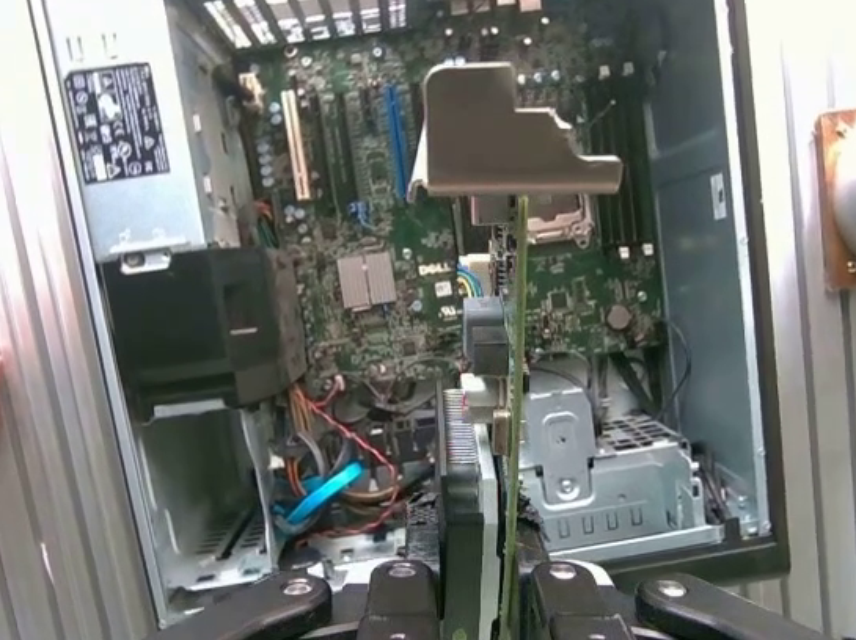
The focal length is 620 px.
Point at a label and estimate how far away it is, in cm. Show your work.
Position in the image: (113, 101)
Endpoints: (106, 67), (127, 178)
Apparent size = sqrt((127 - 106)**2 + (178 - 67)**2) = 113 px
True size ~ 6.4 cm
Distance = focal length * true size / apparent size = 620 * 6.4 / 113 = 35.1 cm
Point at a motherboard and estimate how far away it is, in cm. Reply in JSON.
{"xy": [377, 258], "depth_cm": 51.3}
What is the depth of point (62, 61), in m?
0.353
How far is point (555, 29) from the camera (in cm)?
50.6
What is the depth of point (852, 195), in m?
0.531
